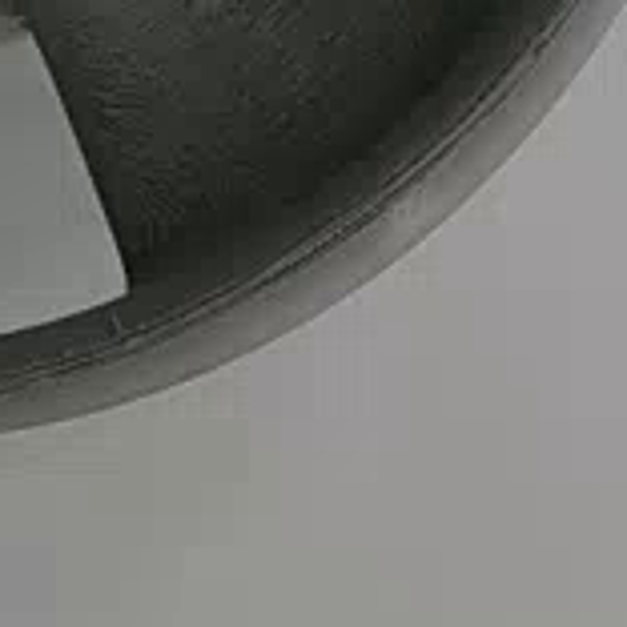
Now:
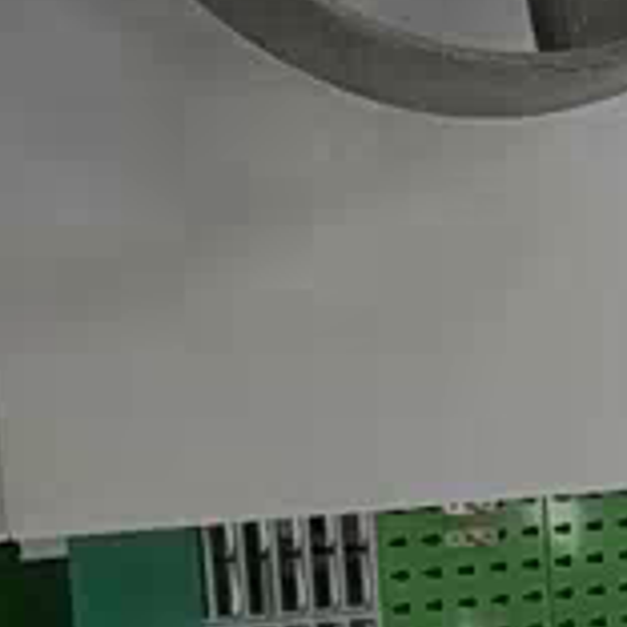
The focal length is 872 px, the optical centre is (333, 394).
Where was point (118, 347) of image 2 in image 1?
out of view
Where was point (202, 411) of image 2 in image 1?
out of view
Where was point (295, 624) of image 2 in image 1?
out of view
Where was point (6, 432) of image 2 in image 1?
out of view
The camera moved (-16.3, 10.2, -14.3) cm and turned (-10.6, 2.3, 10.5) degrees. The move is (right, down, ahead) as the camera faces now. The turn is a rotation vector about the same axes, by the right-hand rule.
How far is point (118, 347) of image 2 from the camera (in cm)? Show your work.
Match in image 1: out of view, so can't triangulate
Depth ≈ 36.6 cm
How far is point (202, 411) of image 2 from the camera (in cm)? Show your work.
Match in image 1: out of view, so can't triangulate
Depth ≈ 37.1 cm
